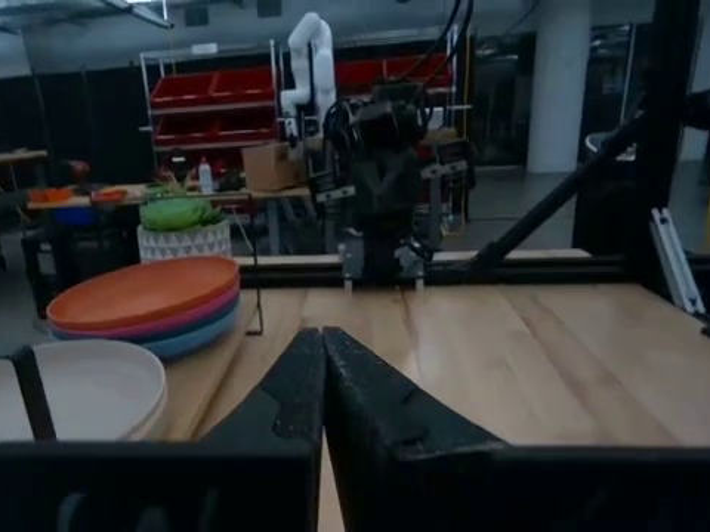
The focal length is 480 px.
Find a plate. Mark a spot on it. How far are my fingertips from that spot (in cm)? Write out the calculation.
Where the fingertips would meet: at (329, 355), depth ~ 11.0 cm
Plate: at (141, 294), depth ~ 52.1 cm
Ahead = object depth - fingertip depth = 52.1 - 11.0 = 41.1 cm
Right of the fingertips ~ -16.6 cm
Down from the fingertips ~ 0.6 cm
Straight-line distance = sqrt(ahead**2 + right**2 + down**2) = sqrt(41.1**2 + (-16.6)**2 + 0.6**2) = 44.3 cm
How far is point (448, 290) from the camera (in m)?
0.70
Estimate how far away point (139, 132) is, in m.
4.21
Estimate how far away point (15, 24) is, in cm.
433.1
